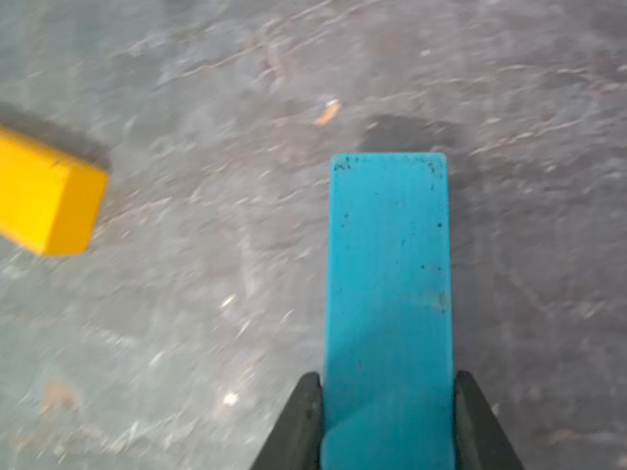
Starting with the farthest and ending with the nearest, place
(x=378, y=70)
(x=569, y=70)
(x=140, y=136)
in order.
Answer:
(x=140, y=136)
(x=378, y=70)
(x=569, y=70)

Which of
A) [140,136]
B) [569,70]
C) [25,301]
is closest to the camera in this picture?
[569,70]

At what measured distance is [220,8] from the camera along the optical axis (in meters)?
0.14

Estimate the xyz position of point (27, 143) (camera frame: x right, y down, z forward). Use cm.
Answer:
(-10.4, -3.3, 16.6)

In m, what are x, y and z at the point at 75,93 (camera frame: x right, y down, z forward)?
(-0.093, -0.054, 0.172)

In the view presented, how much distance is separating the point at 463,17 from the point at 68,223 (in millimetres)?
148

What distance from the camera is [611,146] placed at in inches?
3.39

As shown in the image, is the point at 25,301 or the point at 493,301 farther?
the point at 25,301

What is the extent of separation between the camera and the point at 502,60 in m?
0.10

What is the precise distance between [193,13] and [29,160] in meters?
0.07

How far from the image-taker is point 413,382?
8.8 cm

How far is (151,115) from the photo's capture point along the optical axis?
0.507 feet

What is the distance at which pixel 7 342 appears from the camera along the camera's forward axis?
185mm

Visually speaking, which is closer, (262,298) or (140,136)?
(262,298)

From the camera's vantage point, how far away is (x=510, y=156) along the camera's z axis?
0.10m

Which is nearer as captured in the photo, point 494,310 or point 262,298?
point 494,310

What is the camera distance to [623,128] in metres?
0.09

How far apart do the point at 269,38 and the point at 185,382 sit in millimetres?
111

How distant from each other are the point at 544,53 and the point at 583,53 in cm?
1.0

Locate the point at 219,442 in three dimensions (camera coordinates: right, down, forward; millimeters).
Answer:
(-27, 60, 140)

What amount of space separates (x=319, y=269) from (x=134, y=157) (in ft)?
0.28

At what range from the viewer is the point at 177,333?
0.15m
